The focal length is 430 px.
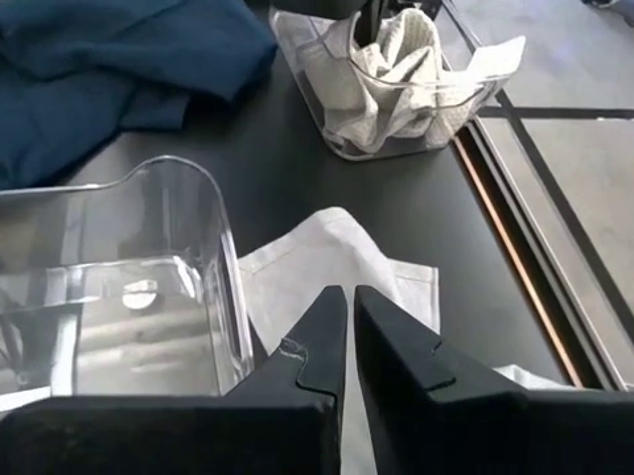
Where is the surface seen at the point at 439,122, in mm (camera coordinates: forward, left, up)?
(402, -115, 109)

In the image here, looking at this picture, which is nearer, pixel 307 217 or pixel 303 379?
pixel 303 379

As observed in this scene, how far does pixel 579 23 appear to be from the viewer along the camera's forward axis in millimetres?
2413

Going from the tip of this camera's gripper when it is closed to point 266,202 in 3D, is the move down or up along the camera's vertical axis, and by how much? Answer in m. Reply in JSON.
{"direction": "up", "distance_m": 0.048}

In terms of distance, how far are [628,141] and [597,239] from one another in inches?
26.71

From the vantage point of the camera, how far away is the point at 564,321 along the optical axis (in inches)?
14.44

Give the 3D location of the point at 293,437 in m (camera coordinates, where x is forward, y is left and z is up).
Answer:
(0.034, 0.002, -0.016)

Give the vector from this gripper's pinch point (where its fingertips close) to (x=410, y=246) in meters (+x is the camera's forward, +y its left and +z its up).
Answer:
(0.270, -0.072, 0.010)

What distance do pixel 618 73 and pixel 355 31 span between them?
8.312 ft

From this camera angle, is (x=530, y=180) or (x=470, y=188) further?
(x=530, y=180)

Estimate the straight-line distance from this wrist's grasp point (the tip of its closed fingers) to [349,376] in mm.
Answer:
204

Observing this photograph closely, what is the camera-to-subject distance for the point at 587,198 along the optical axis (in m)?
1.713

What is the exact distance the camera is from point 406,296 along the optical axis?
34.8 cm

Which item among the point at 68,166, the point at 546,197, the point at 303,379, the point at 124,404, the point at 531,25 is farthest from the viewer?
the point at 531,25

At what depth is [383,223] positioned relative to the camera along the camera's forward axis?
1.265 feet

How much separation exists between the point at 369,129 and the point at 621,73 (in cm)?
255.5

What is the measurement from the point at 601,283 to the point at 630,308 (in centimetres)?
12.2

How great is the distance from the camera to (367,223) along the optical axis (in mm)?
382

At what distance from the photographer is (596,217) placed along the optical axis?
5.476ft

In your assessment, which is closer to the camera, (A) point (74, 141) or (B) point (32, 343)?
(B) point (32, 343)

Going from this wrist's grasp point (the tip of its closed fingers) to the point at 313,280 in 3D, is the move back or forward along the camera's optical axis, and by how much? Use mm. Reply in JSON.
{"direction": "forward", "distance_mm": 207}

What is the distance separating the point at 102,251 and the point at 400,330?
0.910ft

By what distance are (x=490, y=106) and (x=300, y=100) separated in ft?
5.509

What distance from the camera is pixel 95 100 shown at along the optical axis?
356 millimetres

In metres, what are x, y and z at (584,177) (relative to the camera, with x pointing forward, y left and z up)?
(1.773, -1.113, 0.250)

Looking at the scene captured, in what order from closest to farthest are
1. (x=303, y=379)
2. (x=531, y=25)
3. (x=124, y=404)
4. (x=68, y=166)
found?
(x=124, y=404)
(x=303, y=379)
(x=68, y=166)
(x=531, y=25)

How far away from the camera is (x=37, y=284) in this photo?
0.293 meters
